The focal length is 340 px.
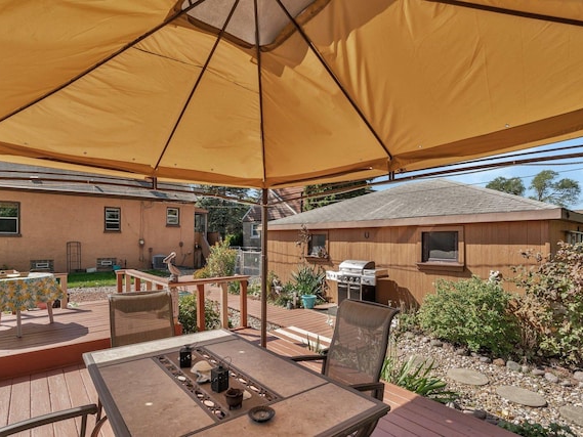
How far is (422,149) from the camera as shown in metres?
3.06

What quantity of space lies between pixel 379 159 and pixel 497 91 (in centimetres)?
131

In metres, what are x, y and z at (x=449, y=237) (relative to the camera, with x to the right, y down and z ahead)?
(3.42, 0.42, 7.29)

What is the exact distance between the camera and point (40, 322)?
5135mm

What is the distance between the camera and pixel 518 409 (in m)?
3.86

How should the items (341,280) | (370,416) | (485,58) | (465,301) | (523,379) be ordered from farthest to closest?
1. (341,280)
2. (465,301)
3. (523,379)
4. (485,58)
5. (370,416)

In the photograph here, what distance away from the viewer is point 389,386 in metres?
3.59

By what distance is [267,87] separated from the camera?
9.61 ft

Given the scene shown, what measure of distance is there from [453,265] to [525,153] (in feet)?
16.1

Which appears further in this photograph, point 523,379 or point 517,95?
point 523,379

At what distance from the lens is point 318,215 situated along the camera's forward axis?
424 inches

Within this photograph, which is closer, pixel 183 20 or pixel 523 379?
pixel 183 20

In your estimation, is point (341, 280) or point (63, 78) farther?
point (341, 280)

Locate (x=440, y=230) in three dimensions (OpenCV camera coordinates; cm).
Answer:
(326, 27, 738)

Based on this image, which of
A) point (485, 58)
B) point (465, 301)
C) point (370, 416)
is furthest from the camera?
point (465, 301)

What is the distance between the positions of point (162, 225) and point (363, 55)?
15102 mm

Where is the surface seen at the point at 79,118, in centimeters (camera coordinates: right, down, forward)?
(-177, -84, 282)

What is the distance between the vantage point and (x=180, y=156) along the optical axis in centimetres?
379

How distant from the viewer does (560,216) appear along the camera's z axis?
5.57 meters

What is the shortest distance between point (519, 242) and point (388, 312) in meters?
5.13

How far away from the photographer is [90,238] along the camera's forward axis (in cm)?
1372

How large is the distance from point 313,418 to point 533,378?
469 cm

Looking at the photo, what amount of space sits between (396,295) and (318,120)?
6.06 meters
